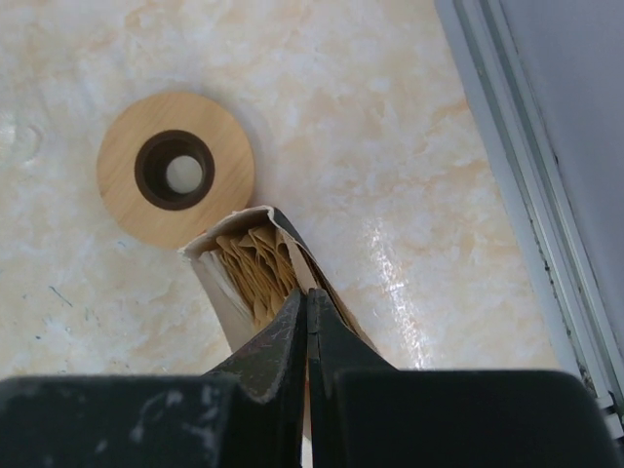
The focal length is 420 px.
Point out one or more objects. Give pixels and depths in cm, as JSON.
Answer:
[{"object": "side wall", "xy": [609, 146], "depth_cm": 31.9}]

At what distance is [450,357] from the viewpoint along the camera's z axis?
0.350 meters

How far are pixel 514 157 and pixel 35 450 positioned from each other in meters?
0.399

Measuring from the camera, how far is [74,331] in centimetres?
34.9

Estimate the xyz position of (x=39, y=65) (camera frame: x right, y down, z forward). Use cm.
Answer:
(-22.3, -13.8, 34.7)

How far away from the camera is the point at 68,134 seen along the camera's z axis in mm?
347

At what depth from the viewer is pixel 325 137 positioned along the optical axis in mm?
349

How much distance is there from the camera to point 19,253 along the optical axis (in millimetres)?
348

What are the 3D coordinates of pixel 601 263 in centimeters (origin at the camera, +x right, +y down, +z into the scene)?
(26.8, 2.7, 38.1)

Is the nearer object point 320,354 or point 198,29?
point 320,354

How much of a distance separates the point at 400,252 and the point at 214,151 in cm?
16.8

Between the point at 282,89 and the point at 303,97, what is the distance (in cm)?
1.9

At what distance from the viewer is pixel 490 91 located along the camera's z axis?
0.357 metres

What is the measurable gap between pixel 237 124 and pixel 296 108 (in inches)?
2.18

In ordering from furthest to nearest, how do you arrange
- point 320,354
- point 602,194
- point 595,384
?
point 595,384 > point 602,194 > point 320,354

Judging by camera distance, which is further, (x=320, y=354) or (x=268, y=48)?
(x=268, y=48)

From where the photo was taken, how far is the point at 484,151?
0.351 meters

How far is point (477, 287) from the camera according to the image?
35.1 centimetres
